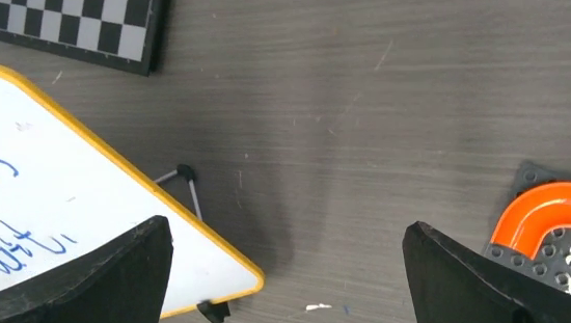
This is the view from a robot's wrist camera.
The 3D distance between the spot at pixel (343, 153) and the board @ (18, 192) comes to 270 millimetres.
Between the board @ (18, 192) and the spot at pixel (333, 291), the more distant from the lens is the spot at pixel (333, 291).
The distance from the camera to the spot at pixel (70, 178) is 331 millimetres.
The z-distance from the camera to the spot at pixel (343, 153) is 413 millimetres.
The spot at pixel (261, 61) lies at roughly 453 millimetres from the camera.
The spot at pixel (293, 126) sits 437 millimetres from the camera.
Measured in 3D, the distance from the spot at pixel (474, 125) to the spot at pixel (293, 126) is 164 millimetres.
